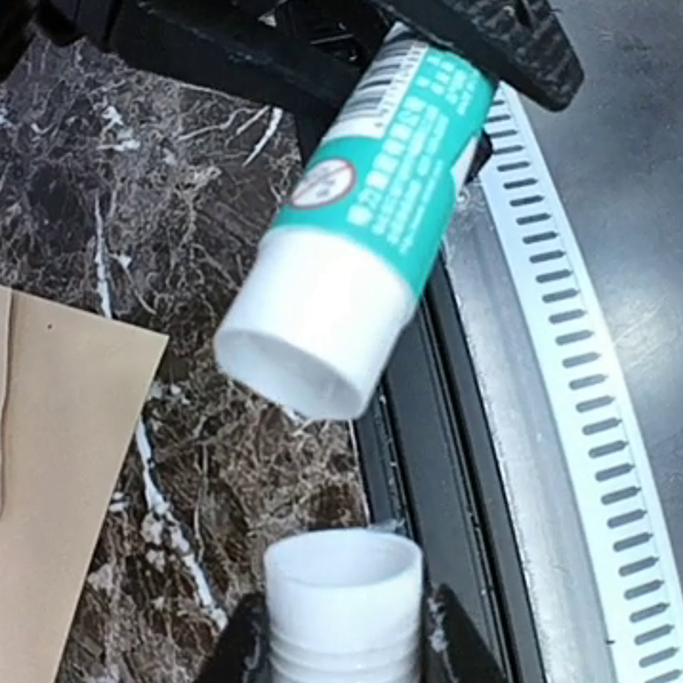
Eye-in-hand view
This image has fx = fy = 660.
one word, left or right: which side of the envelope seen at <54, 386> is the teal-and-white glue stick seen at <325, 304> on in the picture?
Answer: right
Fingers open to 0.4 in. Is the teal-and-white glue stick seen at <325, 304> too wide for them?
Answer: yes
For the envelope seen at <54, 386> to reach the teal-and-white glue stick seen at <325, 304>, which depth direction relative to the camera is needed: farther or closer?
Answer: closer
